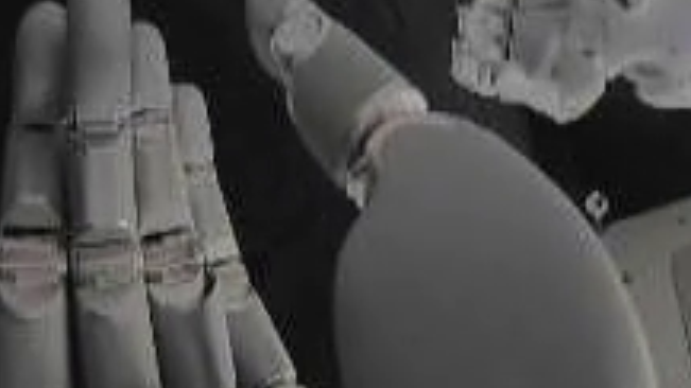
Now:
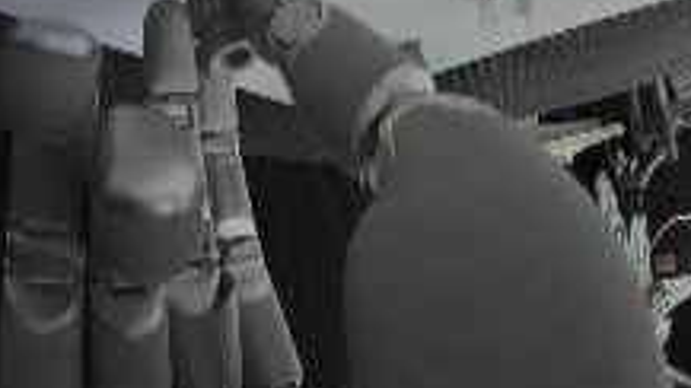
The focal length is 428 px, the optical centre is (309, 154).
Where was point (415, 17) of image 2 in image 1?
out of view
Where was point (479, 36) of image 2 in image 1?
out of view
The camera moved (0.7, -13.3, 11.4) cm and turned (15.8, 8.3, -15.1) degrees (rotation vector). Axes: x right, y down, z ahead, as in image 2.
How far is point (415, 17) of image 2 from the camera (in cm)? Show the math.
Match in image 1: out of view, so can't triangulate
Depth ≈ 20.0 cm
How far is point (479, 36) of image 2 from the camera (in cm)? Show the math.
Match in image 1: out of view, so can't triangulate
Depth ≈ 23.9 cm
